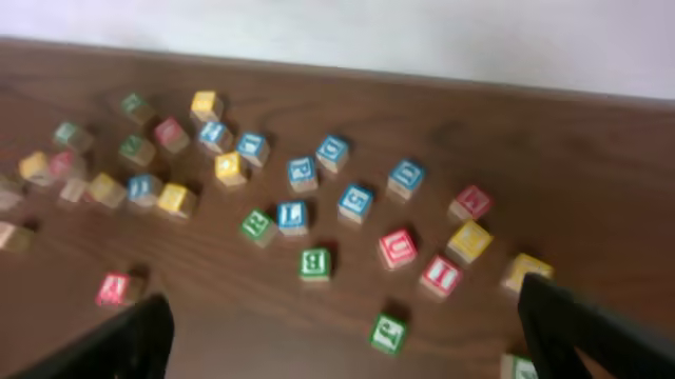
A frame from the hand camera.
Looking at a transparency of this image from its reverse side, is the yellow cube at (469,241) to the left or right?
left
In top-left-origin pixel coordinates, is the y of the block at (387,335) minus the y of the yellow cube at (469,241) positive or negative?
positive
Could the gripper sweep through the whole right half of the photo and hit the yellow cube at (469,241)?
yes
